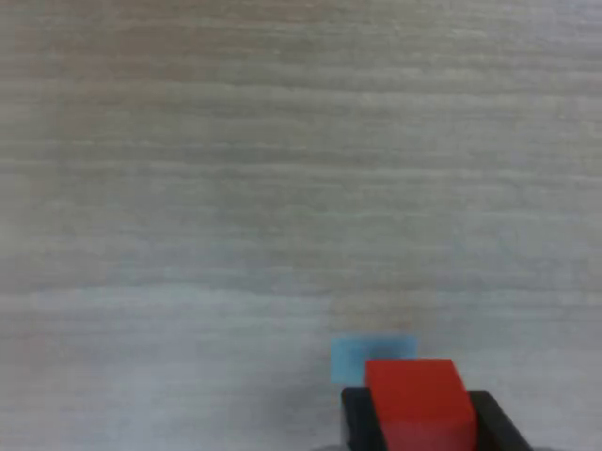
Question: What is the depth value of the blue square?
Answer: Approx. 184 mm

